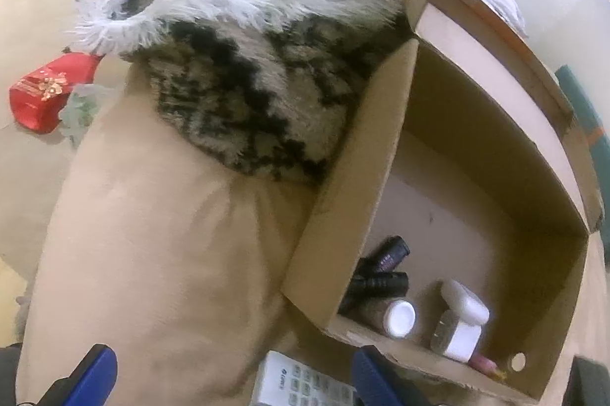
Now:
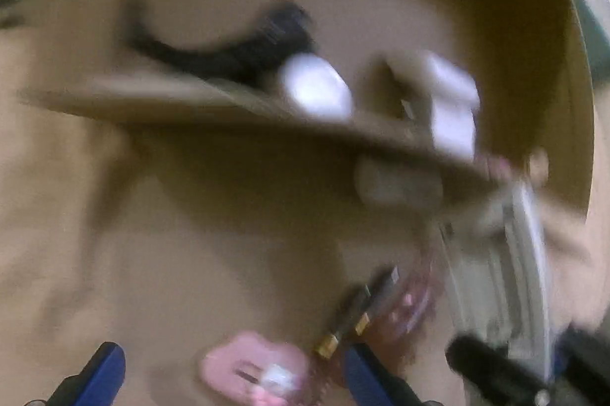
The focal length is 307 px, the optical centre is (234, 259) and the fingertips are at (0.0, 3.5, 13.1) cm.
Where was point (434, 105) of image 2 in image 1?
[458, 325]
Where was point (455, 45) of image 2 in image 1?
[488, 272]
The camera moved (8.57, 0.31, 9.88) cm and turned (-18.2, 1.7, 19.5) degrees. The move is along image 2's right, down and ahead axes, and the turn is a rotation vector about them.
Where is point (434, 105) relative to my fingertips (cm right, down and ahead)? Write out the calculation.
Same point in image 1: (458, 325)
Lens distortion: too large to triangulate
Depth ≈ 12.8 cm
Right of the camera ≈ 11.1 cm
Down from the camera ≈ -8.6 cm
From the fingertips = (right, down, depth) - fingertips = (11.1, -8.6, 12.8) - (0.0, 3.5, 13.1) = (11.1, -12.1, -0.3) cm
Is that point where the fingertips would close? no
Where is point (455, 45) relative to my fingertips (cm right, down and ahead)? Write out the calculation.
Same point in image 1: (488, 272)
Lens distortion: too large to triangulate
Depth ≈ 13.7 cm
Right of the camera ≈ 16.2 cm
Down from the camera ≈ -15.6 cm
From the fingertips = (right, down, depth) - fingertips = (16.2, -15.6, 13.7) - (0.0, 3.5, 13.1) = (16.2, -19.1, 0.6) cm
Is that point where the fingertips would close? no
